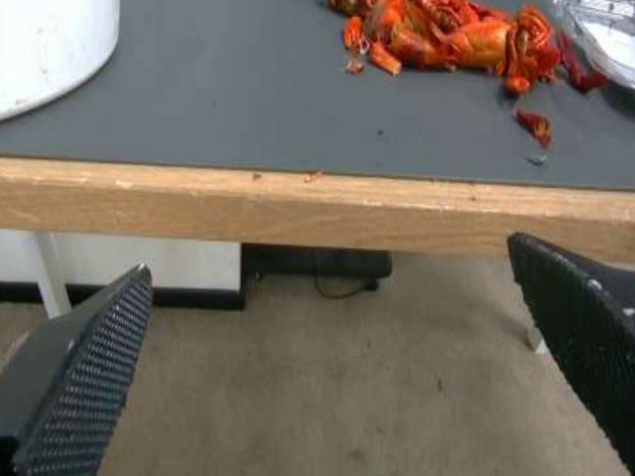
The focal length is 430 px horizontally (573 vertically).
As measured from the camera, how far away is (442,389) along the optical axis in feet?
3.468

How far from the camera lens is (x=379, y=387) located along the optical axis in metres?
1.036

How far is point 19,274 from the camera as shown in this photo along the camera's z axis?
3.369 feet

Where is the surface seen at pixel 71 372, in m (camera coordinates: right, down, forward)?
(-0.045, 0.019, 0.077)

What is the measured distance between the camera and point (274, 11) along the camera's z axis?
0.347 meters

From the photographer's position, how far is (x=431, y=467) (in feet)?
3.026

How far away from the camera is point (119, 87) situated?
0.234 meters

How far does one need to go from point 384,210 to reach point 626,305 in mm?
120

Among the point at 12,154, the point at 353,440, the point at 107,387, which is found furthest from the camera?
the point at 353,440

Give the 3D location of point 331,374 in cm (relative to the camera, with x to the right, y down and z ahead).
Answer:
(3.1, 24.6, 103.9)

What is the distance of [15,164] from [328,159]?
0.143 metres

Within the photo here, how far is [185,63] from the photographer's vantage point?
264 mm

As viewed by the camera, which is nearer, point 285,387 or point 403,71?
point 403,71

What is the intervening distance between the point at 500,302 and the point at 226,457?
2.802 feet

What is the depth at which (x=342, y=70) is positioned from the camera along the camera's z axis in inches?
11.24

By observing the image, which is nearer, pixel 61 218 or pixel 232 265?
pixel 61 218

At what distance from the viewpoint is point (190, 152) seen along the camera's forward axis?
203 millimetres

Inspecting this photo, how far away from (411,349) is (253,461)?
0.467 m

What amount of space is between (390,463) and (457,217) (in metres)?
0.800

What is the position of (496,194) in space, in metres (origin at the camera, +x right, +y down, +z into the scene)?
(0.087, -0.016, 0.215)

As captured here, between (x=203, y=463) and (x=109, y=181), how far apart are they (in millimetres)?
771

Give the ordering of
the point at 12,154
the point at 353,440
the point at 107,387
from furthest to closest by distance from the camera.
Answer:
the point at 353,440, the point at 12,154, the point at 107,387

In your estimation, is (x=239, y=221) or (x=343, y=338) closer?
(x=239, y=221)
